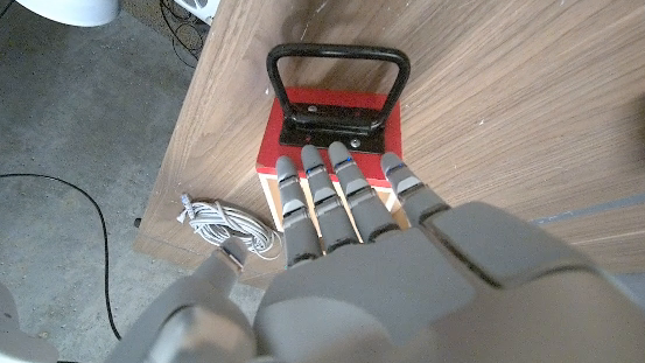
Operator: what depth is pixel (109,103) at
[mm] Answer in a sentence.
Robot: I'd estimate 890 mm.
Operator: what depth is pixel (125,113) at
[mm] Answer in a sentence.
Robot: I'd estimate 911 mm.
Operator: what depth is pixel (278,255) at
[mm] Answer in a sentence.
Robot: I'd estimate 624 mm.
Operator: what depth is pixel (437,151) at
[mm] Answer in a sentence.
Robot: I'd estimate 288 mm.
